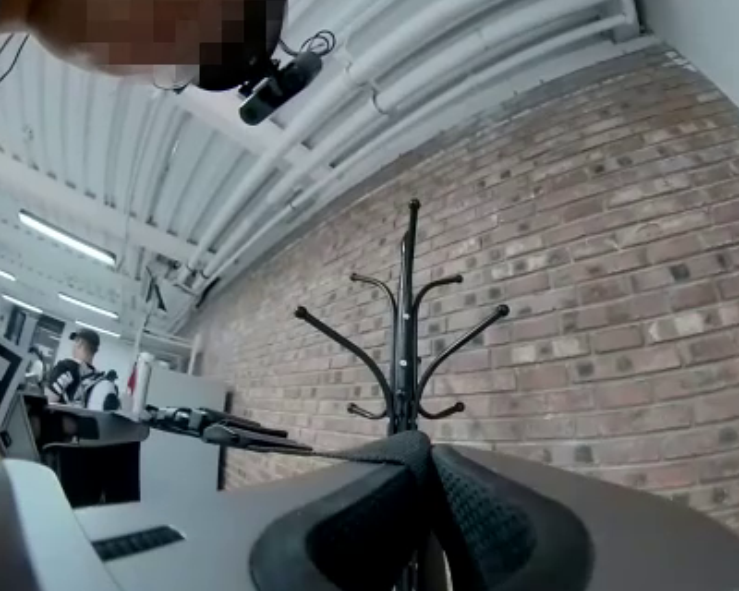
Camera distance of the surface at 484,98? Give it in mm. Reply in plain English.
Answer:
The z-distance from the camera to the surface at 484,98 is 1046 millimeters.
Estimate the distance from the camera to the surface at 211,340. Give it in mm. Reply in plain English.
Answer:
Relative to the camera, the surface at 211,340 sits at a depth of 2644 millimeters.
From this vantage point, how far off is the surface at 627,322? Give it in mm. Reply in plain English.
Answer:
The surface at 627,322 lies at roughly 433 millimeters from the camera.
